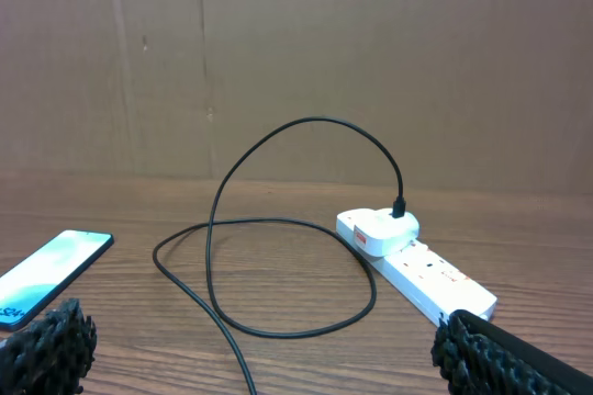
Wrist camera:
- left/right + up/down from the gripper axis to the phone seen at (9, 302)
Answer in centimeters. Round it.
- 26 cm left; 17 cm down.
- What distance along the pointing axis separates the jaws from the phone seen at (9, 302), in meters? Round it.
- 0.20 m.
